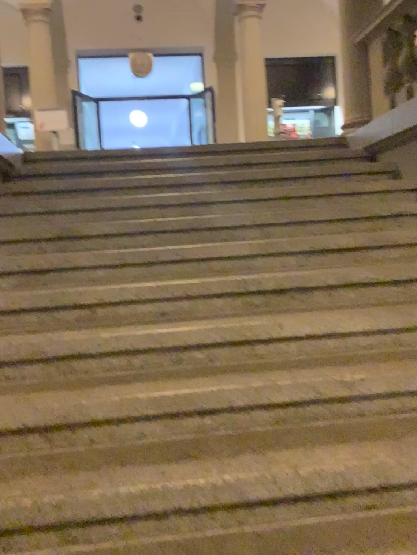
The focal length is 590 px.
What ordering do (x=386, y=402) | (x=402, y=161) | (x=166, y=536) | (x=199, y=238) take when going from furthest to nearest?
(x=402, y=161)
(x=199, y=238)
(x=386, y=402)
(x=166, y=536)

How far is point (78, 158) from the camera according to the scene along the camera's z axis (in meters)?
4.31

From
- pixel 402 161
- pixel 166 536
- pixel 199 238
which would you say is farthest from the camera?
pixel 402 161

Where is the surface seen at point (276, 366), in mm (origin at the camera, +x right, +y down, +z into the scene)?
(242, 319, 2104)

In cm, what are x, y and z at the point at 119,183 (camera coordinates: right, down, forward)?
(-58, -62, 381)

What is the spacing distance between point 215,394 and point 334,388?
406 millimetres

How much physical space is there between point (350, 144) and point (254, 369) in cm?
265

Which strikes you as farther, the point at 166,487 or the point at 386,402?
the point at 386,402

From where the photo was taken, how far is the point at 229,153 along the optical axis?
4.28 meters

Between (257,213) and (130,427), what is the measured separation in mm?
1718

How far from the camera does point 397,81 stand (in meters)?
4.34

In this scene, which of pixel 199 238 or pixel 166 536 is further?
pixel 199 238

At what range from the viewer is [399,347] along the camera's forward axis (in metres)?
2.21

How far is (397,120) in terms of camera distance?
3.55 meters

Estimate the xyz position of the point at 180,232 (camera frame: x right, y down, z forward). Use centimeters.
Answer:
(-15, -24, 313)

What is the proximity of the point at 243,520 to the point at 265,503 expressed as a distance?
9cm

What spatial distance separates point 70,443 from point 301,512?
0.71m

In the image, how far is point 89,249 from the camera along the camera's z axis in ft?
9.70

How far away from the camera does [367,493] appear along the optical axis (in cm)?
168

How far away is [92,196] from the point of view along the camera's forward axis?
3595mm

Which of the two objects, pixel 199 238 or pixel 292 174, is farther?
pixel 292 174

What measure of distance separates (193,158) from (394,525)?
307 cm

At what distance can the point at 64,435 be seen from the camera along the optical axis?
184 cm
